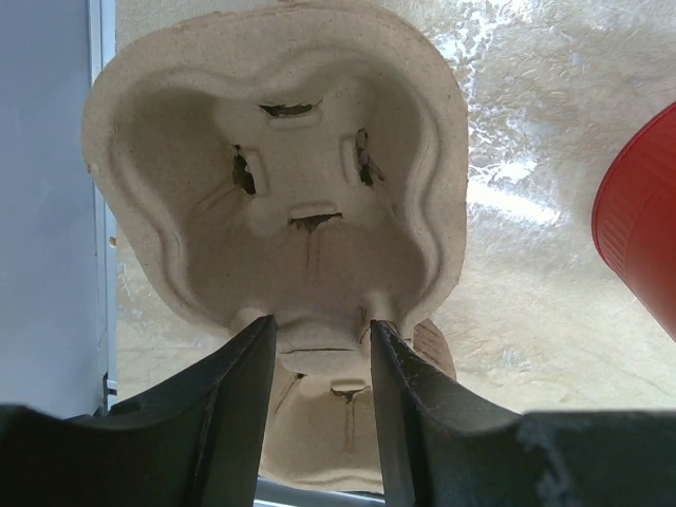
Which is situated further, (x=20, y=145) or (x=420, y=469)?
(x=20, y=145)

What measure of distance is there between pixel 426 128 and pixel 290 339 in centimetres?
8.7

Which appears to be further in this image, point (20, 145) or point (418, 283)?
point (20, 145)

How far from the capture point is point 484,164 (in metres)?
0.180

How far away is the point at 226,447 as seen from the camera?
0.081 metres

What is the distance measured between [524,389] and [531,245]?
0.112 m

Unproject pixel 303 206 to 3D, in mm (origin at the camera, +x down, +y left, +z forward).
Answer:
(-20, 16, 163)

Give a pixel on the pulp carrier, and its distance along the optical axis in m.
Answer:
(275, 180), 0.158 m

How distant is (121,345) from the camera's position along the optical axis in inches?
9.99

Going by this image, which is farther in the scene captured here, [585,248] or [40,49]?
[585,248]

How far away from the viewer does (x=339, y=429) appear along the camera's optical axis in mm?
217

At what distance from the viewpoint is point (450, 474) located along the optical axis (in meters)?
0.052

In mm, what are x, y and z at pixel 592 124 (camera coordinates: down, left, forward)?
(-55, -102, 169)

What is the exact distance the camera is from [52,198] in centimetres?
19.3

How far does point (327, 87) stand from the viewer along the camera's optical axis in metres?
0.122

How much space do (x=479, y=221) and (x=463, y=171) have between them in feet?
0.302

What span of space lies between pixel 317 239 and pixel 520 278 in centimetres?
11.6

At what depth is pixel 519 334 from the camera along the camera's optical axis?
0.236m
